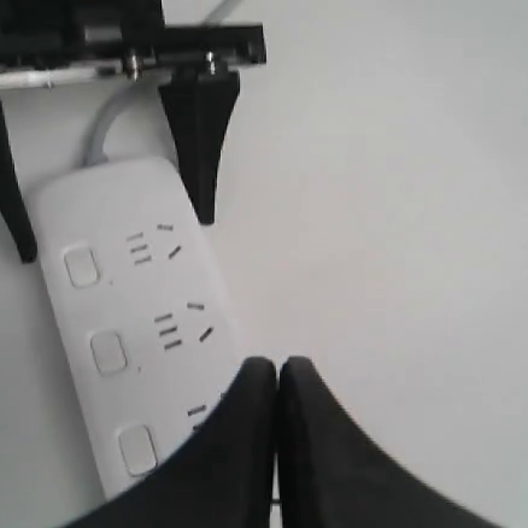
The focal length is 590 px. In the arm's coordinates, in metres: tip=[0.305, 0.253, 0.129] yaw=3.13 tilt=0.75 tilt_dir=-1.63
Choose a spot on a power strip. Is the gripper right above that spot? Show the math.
Power strip: pixel (156, 350)
Going straight down, the gripper lands at: (250, 472)
Gap right in the picture: about -0.041 m
Gap up in the picture: about 0.045 m
Picture right, in the arm's axes = (cos(yaw), sin(yaw)) = (cos(3.13), sin(3.13)) = (-1.000, 0.012)
Picture up, in the arm's axes = (-sin(yaw), cos(yaw)) = (-0.012, -1.000)
Move = gap right * picture right + gap up * picture up = -0.041 * (-1.000, 0.012) + 0.045 * (-0.012, -1.000) = (0.040, -0.045) m
New position = tip + move = (0.305, 0.253) + (0.040, -0.045) = (0.345, 0.208) m
Distance to move = sqrt(0.040^2 + (-0.045)^2) = 0.060 m
Lined up (within 0.02 m)? 0.060 >= 0.02, so no
